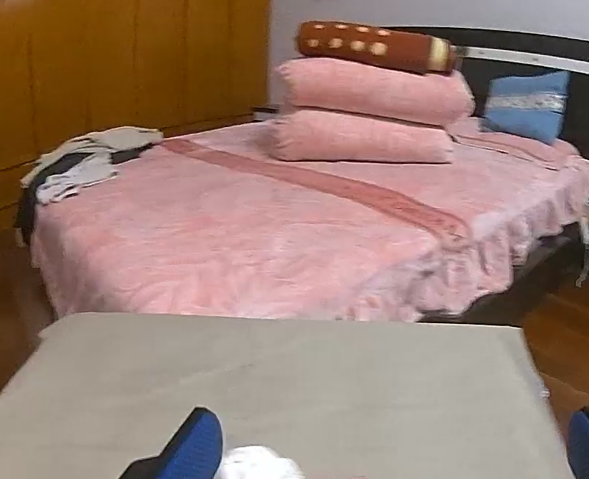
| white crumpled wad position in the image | [260, 478] |
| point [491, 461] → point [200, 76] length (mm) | 3420 |
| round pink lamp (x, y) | No round pink lamp visible. |
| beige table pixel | [319, 392] |
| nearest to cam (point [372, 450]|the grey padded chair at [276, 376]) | Not found. |
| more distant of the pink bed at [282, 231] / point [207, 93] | point [207, 93] |
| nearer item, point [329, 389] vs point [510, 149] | point [329, 389] |
